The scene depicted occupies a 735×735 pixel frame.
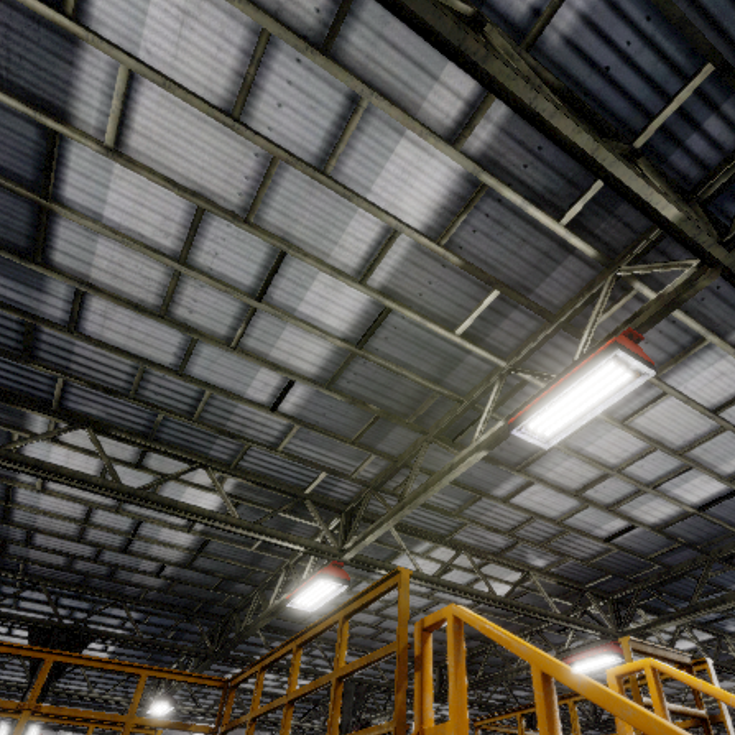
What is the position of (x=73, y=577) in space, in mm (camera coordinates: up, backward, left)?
(-5420, -13669, 7428)

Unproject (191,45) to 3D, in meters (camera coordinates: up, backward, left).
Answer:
(2.77, -5.03, 1.50)

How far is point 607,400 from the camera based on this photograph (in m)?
5.54

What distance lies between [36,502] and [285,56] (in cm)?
1002

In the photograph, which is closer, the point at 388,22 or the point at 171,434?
the point at 388,22

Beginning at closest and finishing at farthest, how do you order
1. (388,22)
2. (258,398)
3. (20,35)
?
(388,22), (20,35), (258,398)

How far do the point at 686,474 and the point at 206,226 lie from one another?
8618 mm

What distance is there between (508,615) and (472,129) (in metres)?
13.1

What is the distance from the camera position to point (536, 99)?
390 cm

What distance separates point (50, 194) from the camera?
20.1 feet

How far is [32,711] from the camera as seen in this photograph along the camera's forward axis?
5.52m

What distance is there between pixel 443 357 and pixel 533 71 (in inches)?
142

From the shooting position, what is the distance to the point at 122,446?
940 centimetres

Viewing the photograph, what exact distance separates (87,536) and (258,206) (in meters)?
9.56

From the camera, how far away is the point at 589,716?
62.1ft

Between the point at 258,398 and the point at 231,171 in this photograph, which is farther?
the point at 258,398

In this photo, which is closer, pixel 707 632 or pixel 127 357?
pixel 127 357

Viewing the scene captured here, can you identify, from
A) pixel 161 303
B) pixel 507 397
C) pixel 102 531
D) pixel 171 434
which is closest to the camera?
pixel 161 303

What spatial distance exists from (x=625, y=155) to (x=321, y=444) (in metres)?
6.11

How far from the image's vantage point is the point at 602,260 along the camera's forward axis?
5969mm

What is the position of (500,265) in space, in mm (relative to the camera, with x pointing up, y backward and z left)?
(1177, -6228, -1593)

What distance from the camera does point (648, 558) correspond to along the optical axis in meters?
10.9

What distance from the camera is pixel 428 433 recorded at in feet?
27.6
